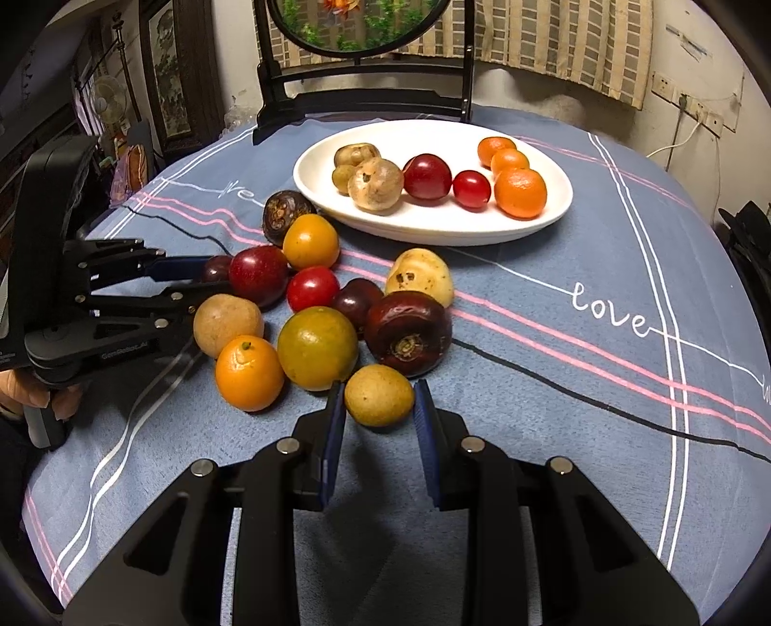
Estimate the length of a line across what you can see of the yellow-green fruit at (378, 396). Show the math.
Real size: about 2.5 cm
Opposite edges: (378, 364), (378, 426)
Size in the image = 426 - 364 = 62 px
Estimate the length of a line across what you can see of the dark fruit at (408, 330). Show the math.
Real size: about 4.0 cm
Opposite edges: (369, 311), (446, 350)
Size in the image = sqrt((446 - 369)^2 + (350 - 311)^2) = 86 px
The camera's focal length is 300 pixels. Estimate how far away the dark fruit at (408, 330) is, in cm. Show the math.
Distance = focal length * real size / size in the image = 300 * 4.0 / 86 = 14.0 cm
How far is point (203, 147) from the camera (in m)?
1.134
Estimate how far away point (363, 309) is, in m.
0.146
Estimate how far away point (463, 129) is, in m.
0.301
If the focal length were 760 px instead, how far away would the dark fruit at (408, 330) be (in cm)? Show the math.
Distance = focal length * real size / size in the image = 760 * 4.0 / 86 = 35.3 cm
